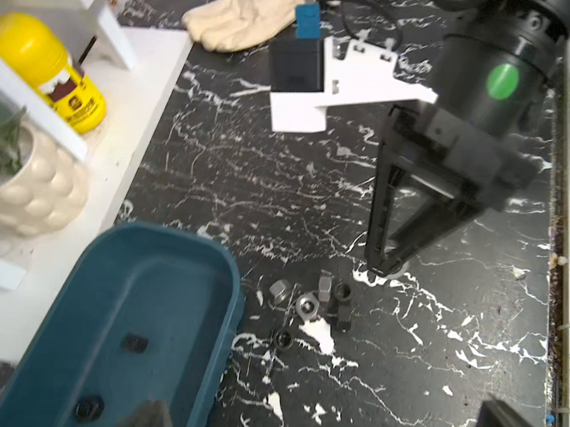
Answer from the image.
Please report the distance between the lens and the spot at (444, 286).
=> 327 mm
Camera-to-spot at (50, 157) range?
=> 383 mm
Between the spot at (50, 157) and the spot at (542, 194), how far is it?
=> 547 mm
Range to the spot at (140, 71)?
=> 528 mm
How far is the spot at (251, 305) from me, looking through this camera?
=> 356 mm
How far apart, point to point, are the spot at (444, 286) and the spot at (30, 25)?
=> 511 mm
Distance of the spot at (8, 330) relative to the spot at (251, 305)?
=> 251 mm
Estimate depth: the spot at (30, 25).
=> 396 mm
